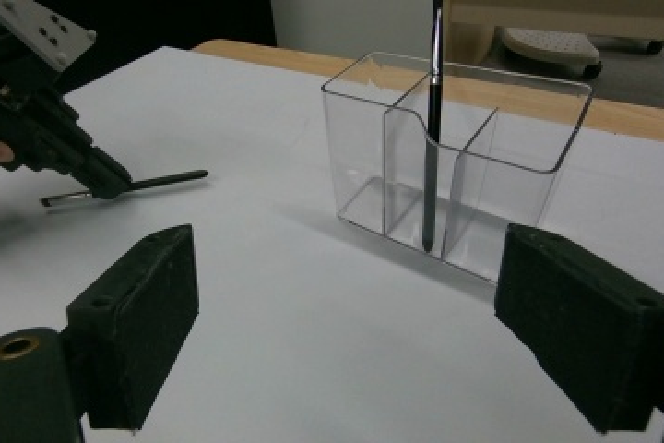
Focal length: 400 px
Question: Ignore everything else; how wide is the organiser @ <513, 115>?
Answer: 125 mm

Question: What is the direct line distance between the organiser @ <513, 115> and the pen @ <434, 87>?
Answer: 47 mm

